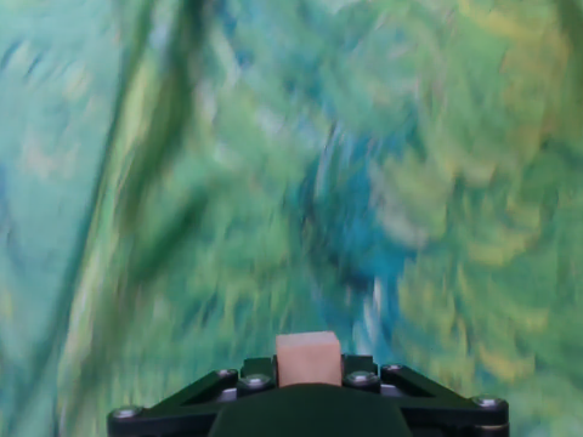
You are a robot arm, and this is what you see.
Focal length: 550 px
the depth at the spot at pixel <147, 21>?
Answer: About 33.2 cm from the camera.
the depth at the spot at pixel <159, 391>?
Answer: About 34.2 cm from the camera.
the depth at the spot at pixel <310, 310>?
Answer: About 34.5 cm from the camera.
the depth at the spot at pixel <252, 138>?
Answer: About 34.0 cm from the camera.
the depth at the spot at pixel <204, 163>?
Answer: About 33.8 cm from the camera.
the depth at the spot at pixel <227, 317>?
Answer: About 34.3 cm from the camera.
